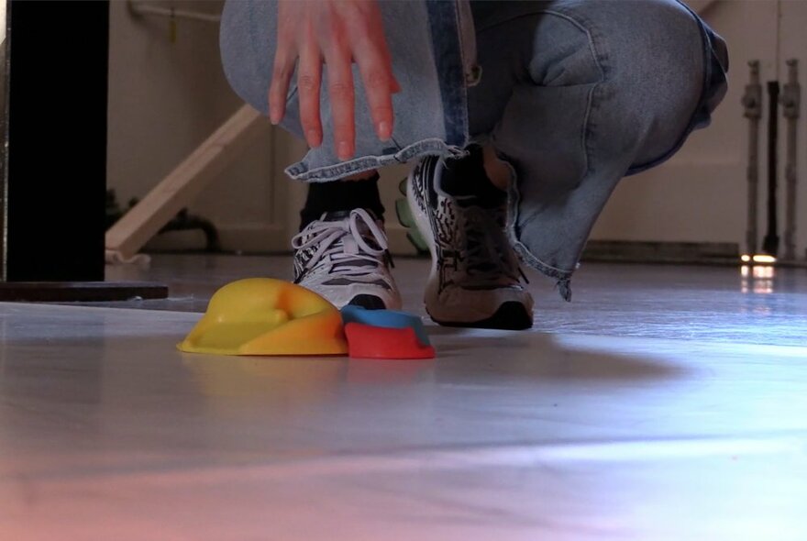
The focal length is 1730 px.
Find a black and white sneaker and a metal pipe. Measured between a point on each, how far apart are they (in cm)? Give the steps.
Black and white sneaker: pixel (466, 257), depth ≈ 169.8 cm
Metal pipe: pixel (790, 165), depth ≈ 388.3 cm
Gap across the image ≈ 83.7 cm
Depth gap = 388.3 − 169.8 = 218.5 cm
Total distance = √(gap across the image² + depth gap²) = √(83.7² + 218.5²) = 234.0 cm
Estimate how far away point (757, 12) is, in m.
3.954
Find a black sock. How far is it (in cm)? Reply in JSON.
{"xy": [341, 198], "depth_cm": 165.4}
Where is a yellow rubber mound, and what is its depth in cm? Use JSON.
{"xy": [267, 322], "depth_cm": 137.9}
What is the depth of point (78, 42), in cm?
213.2
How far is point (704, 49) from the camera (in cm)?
158.9
